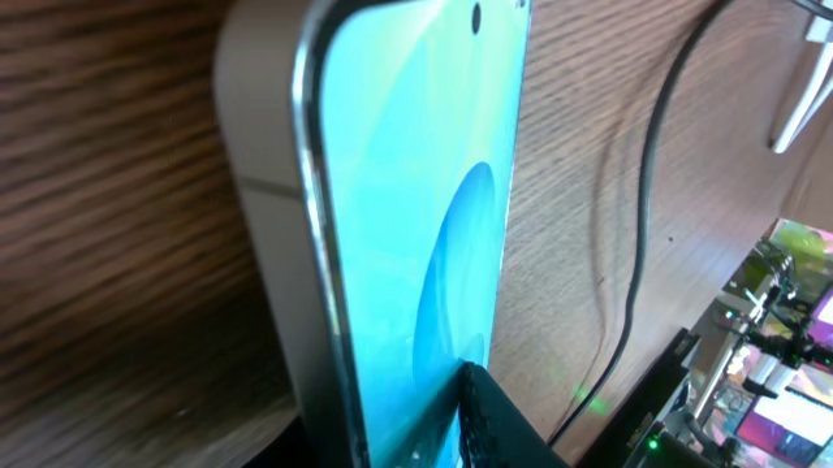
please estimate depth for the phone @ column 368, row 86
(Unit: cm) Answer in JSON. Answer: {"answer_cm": 4.9}
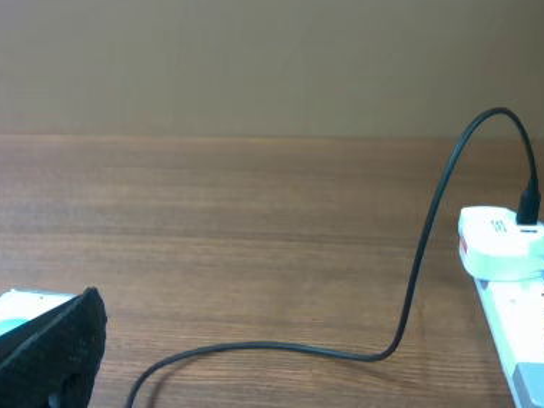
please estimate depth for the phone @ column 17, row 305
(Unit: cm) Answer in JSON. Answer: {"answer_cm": 34.6}
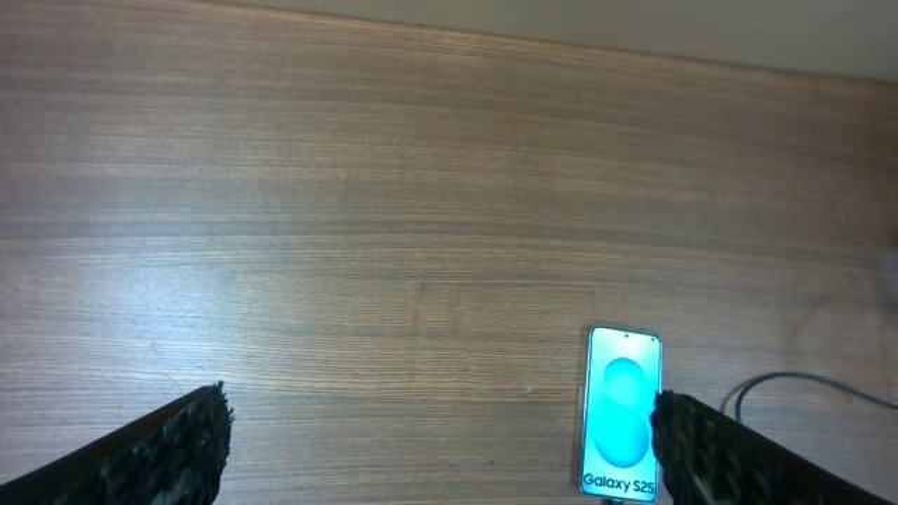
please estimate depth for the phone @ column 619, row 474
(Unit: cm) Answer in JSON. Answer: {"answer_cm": 39.8}
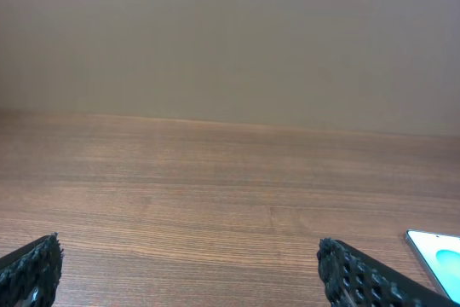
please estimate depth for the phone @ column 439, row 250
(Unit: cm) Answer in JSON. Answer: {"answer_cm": 31.7}
